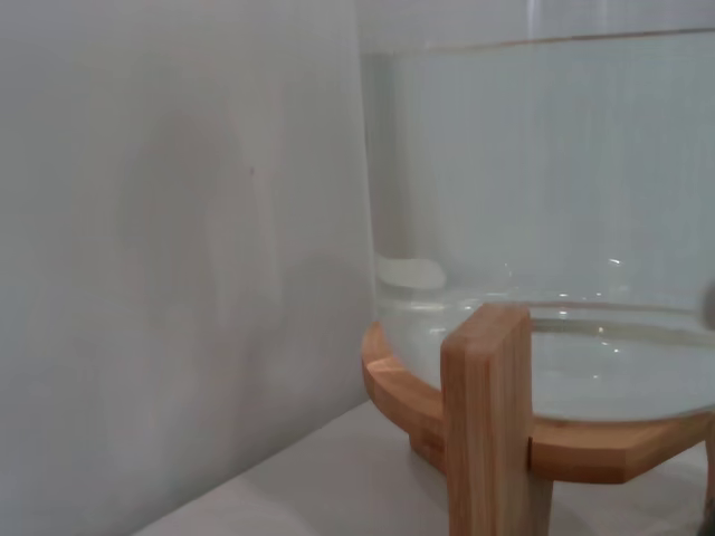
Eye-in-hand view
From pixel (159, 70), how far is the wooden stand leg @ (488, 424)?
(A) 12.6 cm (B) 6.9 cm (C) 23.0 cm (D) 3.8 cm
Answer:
(C)
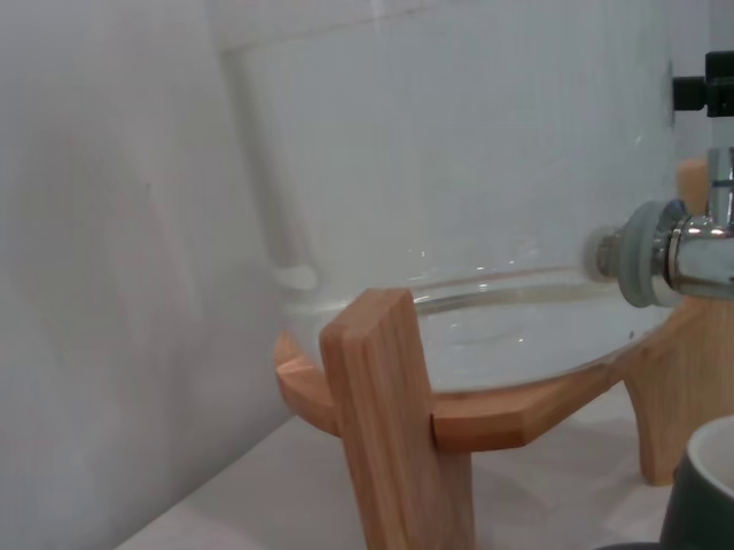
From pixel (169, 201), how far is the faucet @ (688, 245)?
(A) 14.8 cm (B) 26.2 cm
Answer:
(B)
